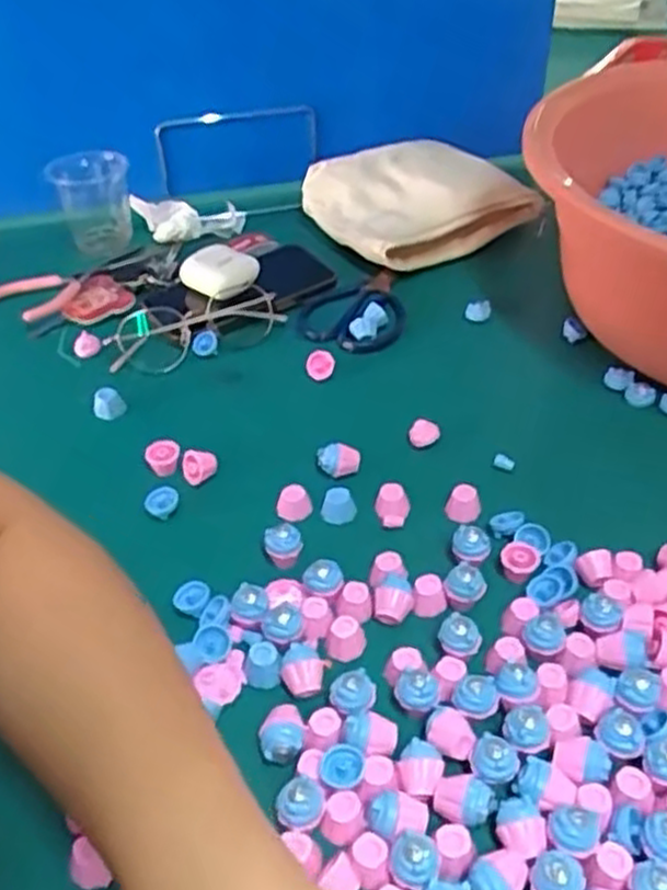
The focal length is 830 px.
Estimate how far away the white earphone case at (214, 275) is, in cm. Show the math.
Endpoints: (178, 272), (259, 272)
Physical size ≈ 6.4 cm
Size in the image = 259 − 178 = 81 px
Depth = focal length × physical size / size in the image = 830 × 6.4 / 81 = 65.6 cm
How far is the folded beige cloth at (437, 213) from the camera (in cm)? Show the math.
Endpoints: (322, 230), (524, 184)
Physical size ≈ 18.3 cm
Size in the image = √((524 − 322)² + (230 − 184)²) = 207 px
Depth = focal length × physical size / size in the image = 830 × 18.3 / 207 = 73.4 cm
